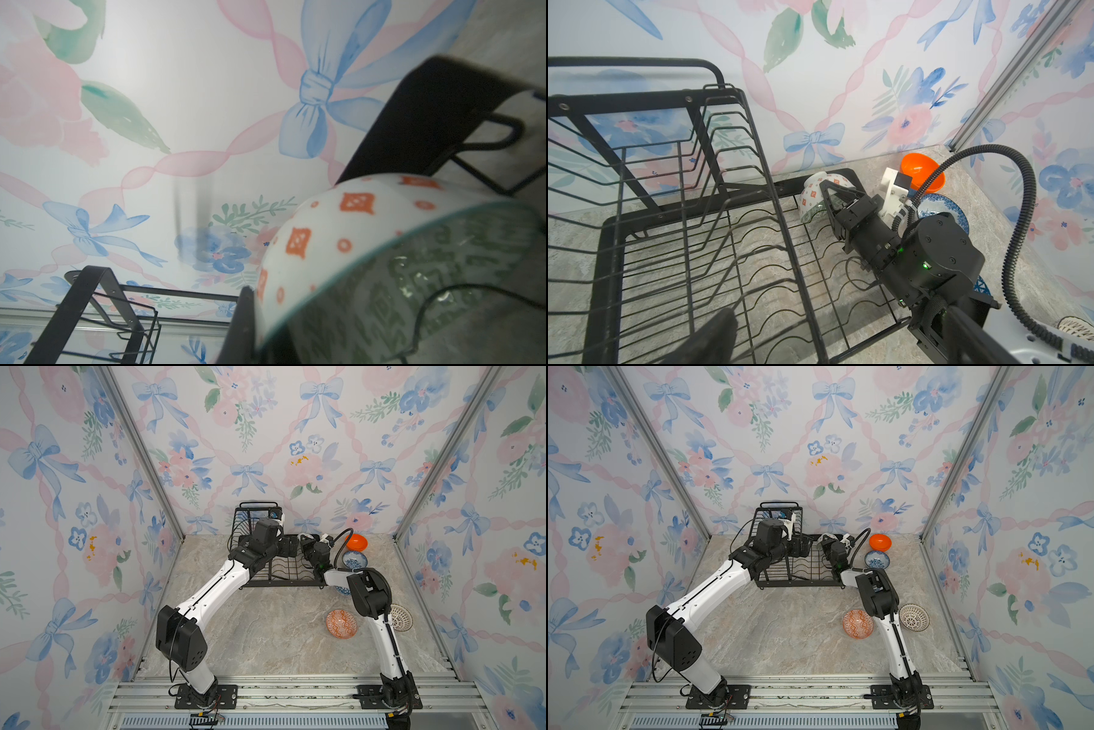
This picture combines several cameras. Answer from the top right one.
[request] Is the green-lined bowl at (812, 198) positioned less than 0.49 metres from the arm's fingertips?
[reply] yes
